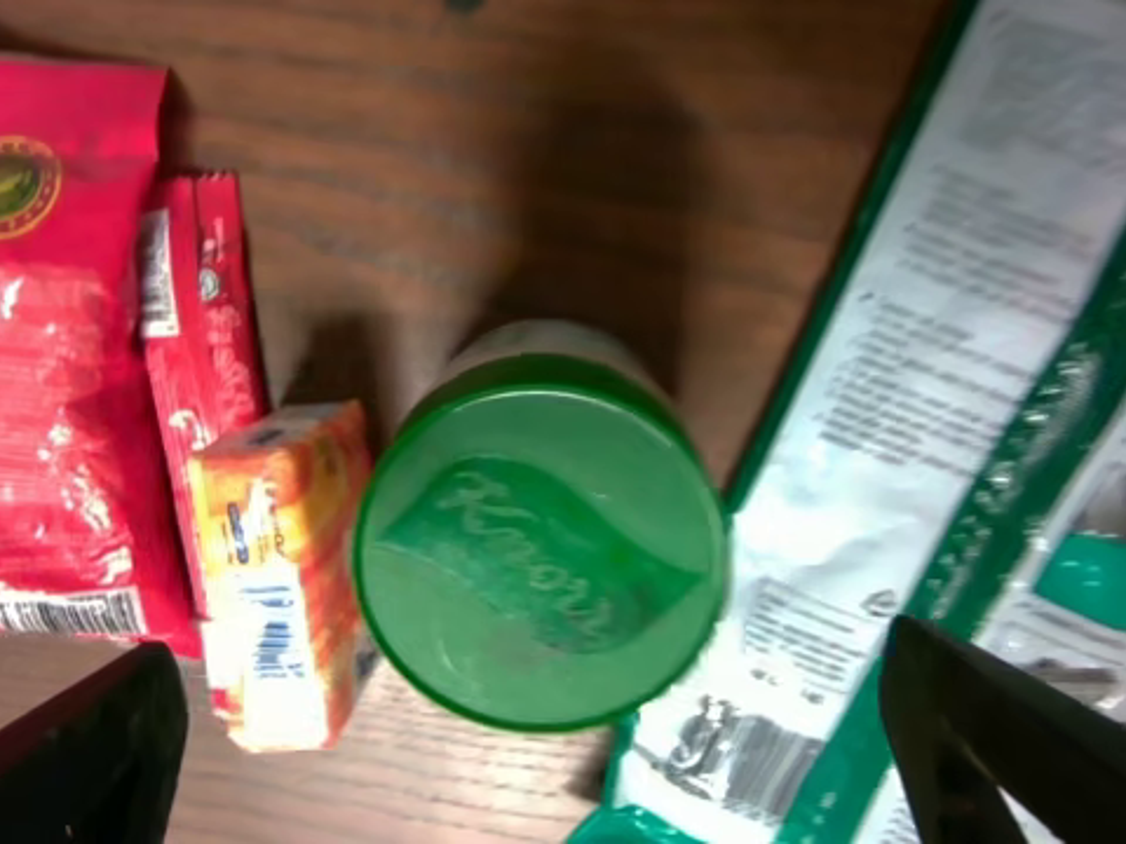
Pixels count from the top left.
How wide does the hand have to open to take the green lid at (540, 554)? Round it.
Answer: Somewhere near 7 cm.
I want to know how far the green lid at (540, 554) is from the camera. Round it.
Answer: 13 cm.
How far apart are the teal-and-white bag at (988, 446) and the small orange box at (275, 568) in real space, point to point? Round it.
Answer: Looks like 18 cm.
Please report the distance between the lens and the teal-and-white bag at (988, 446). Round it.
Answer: I'd say 19 cm.
